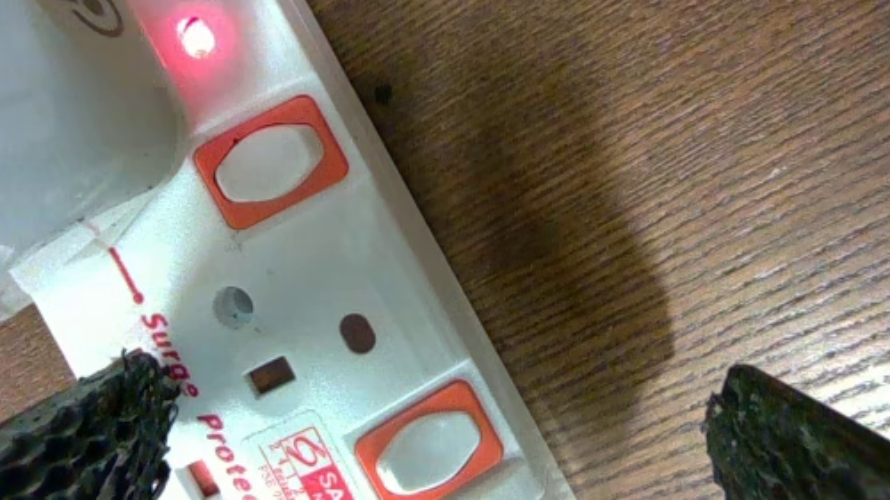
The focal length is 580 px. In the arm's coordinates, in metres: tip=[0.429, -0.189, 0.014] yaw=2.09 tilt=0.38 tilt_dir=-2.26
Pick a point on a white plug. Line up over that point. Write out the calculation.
White plug: pixel (6, 127)
Spot straight below the gripper: (447, 386)
Offset right in the picture ≈ -0.046 m
Offset up in the picture ≈ 0.042 m
Picture right, in the arm's axes = (cos(yaw), sin(yaw)) = (cos(2.09), sin(2.09)) = (-0.496, 0.868)
Picture up, in the arm's axes = (-sin(yaw), cos(yaw)) = (-0.868, -0.496)
Move = offset right × picture right + offset up × picture up = -0.046 × (-0.496, 0.868) + 0.042 × (-0.868, -0.496) = (-0.014, -0.061) m
New position = tip + move = (0.429, -0.189) + (-0.014, -0.061) = (0.415, -0.250) m
Length of the move = √((-0.014)² + (-0.061)²) = 0.063 m
Lined up to begin with (within 0.02 m)? 0.063 ≥ 0.02, so no
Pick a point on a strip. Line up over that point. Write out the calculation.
Strip: pixel (292, 340)
Spot straight below the gripper: (447, 386)
Offset right in the picture ≈ -0.026 m
Offset up in the picture ≈ 0.008 m
Picture right, in the arm's axes = (cos(yaw), sin(yaw)) = (cos(2.09), sin(2.09)) = (-0.496, 0.868)
Picture up, in the arm's axes = (-sin(yaw), cos(yaw)) = (-0.868, -0.496)
Move = offset right × picture right + offset up × picture up = -0.026 × (-0.496, 0.868) + 0.008 × (-0.868, -0.496) = (0.006, -0.027) m
New position = tip + move = (0.429, -0.189) + (0.006, -0.027) = (0.435, -0.216) m
Length of the move = √(0.006² + (-0.027)²) = 0.028 m
Lined up to begin with (within 0.02 m)? 0.028 ≥ 0.02, so no
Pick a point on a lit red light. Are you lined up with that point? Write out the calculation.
Lit red light: pixel (198, 34)
Spot straight below the gripper: (447, 386)
Offset right in the picture ≈ -0.041 m
Offset up in the picture ≈ 0.058 m
Picture right, in the arm's axes = (cos(yaw), sin(yaw)) = (cos(2.09), sin(2.09)) = (-0.496, 0.868)
Picture up, in the arm's axes = (-sin(yaw), cos(yaw)) = (-0.868, -0.496)
Move = offset right × picture right + offset up × picture up = -0.041 × (-0.496, 0.868) + 0.058 × (-0.868, -0.496) = (-0.030, -0.064) m
New position = tip + move = (0.429, -0.189) + (-0.030, -0.064) = (0.399, -0.253) m
Length of the move = √((-0.030)² + (-0.064)²) = 0.071 m
Lined up (within 0.02 m)? 0.071 ≥ 0.02, so no
